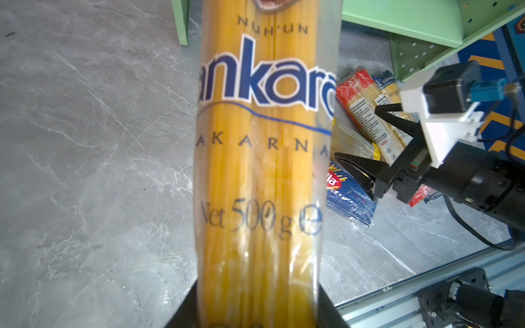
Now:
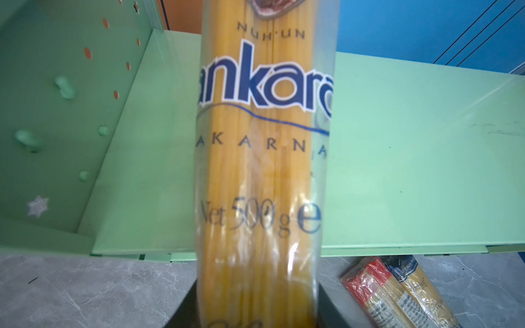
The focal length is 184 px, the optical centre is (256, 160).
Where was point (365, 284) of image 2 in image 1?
[351, 86]
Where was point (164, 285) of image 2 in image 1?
[164, 65]
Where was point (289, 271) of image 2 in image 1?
moved
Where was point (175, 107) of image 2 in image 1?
out of view
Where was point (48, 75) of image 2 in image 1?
out of view
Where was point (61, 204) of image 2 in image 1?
out of view
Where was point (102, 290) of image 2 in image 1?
[97, 58]
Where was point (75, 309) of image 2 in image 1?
[70, 69]
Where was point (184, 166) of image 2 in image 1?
out of view
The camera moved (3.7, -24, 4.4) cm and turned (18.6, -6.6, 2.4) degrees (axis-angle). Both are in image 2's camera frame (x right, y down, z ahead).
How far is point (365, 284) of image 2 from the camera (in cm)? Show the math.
In image 1: (351, 86)
Lens distortion: small, but non-square pixels can throw off triangulation
Depth: about 33.7 cm
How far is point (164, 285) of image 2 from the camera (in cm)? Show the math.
In image 1: (164, 65)
Lens distortion: small, but non-square pixels can throw off triangulation
Depth: about 32.0 cm
